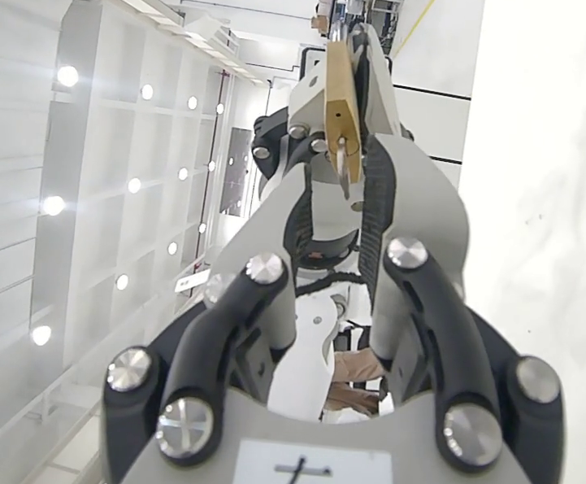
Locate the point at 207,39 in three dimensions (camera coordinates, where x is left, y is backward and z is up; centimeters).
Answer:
(118.2, -518.0, 287.0)

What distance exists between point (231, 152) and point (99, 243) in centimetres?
275.6

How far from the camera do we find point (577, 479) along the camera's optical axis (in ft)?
0.900

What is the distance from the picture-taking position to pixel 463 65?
270.0cm

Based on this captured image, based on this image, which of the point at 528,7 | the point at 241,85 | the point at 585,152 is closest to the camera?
the point at 585,152

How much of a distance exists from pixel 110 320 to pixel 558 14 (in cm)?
599.0

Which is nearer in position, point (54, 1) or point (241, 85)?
point (54, 1)

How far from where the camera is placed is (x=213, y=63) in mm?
6349

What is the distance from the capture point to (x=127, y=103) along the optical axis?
15.661 feet

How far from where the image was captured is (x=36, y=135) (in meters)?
3.678

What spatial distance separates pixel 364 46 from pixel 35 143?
4.411 meters

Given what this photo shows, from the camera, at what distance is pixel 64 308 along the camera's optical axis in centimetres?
469.1

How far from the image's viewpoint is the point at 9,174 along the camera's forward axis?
11.653 feet

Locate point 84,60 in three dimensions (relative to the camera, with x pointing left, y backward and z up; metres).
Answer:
(2.245, -3.994, 1.942)

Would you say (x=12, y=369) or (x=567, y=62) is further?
(x=12, y=369)

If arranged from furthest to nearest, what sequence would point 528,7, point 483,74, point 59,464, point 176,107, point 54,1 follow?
point 176,107
point 59,464
point 54,1
point 483,74
point 528,7

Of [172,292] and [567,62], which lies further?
[172,292]

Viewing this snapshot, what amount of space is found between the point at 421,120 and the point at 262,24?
386.7 centimetres

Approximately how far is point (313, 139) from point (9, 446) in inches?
212.48

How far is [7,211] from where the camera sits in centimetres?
364.0

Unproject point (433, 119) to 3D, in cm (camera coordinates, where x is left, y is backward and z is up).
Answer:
(-84.4, -214.8, 71.5)

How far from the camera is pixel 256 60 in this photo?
638.0 centimetres

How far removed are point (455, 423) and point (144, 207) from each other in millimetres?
6120
